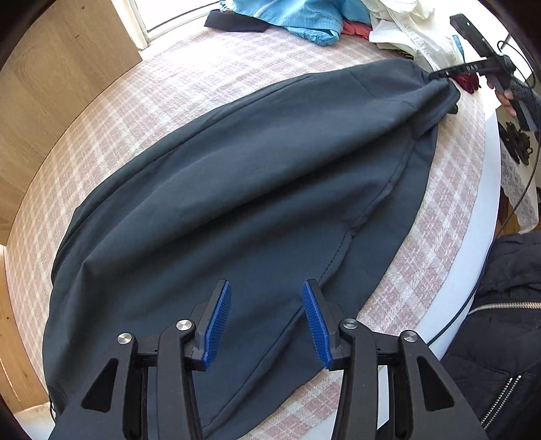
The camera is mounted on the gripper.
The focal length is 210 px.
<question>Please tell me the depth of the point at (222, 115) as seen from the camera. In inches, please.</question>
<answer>6.3</answer>
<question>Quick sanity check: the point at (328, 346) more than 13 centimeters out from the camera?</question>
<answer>No</answer>
